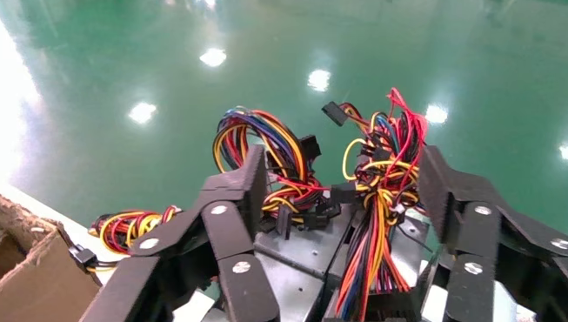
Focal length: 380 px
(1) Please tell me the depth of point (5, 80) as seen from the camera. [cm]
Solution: It's 215.0 cm away.
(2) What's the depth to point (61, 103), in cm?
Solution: Approximately 201.3 cm.
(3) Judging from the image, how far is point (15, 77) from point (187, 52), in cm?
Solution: I get 91.9 cm.
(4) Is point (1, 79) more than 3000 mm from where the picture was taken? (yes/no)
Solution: No.
